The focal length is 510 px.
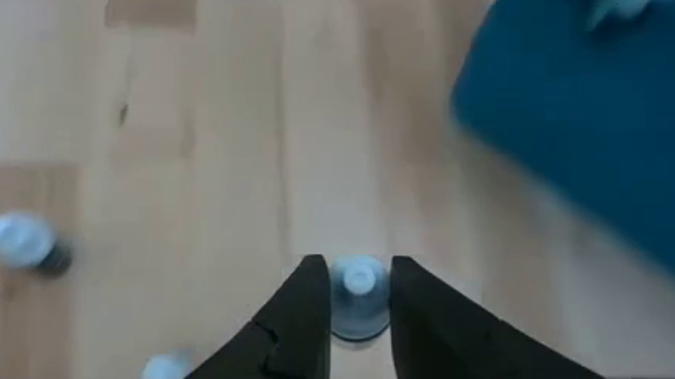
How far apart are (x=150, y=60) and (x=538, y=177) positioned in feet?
0.670

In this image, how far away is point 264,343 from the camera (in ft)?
0.223

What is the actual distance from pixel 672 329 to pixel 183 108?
25.9cm

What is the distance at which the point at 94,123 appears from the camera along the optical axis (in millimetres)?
234

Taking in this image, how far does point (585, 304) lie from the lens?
0.811 ft

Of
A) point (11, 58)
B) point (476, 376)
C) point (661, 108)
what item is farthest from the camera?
point (661, 108)

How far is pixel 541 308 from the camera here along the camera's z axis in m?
0.243

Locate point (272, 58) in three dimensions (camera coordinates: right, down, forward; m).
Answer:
(-0.034, -0.068, 0.263)

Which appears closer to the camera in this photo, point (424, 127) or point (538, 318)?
point (538, 318)

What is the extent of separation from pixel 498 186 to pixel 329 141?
8.8 centimetres

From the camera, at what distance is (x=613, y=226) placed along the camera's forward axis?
25.4 cm

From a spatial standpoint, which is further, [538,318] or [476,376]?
[538,318]

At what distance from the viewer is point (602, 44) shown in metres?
0.302

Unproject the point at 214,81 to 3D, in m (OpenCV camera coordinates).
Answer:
(-0.062, -0.054, 0.253)

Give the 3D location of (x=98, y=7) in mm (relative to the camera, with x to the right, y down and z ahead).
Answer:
(-124, -95, 255)

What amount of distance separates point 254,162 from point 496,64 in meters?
0.116

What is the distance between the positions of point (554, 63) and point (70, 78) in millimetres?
258

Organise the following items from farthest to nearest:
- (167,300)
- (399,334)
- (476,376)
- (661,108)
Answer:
(661,108) > (167,300) > (399,334) > (476,376)

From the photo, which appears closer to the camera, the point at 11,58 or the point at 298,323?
the point at 298,323

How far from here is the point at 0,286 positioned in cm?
20.4

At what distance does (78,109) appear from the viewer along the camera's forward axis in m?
0.235

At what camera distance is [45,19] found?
0.813 feet

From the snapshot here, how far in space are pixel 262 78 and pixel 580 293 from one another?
0.188 m
